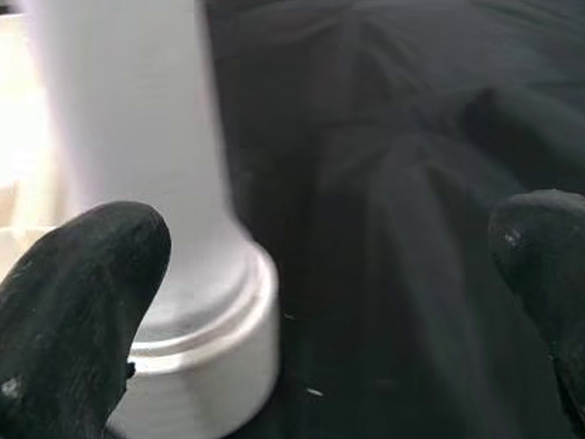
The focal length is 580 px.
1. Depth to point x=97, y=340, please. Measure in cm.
7 cm
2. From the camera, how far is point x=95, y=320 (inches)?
3 in
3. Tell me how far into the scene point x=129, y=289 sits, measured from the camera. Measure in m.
0.09 m
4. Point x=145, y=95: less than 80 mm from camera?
No
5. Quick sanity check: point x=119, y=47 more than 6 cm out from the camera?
Yes
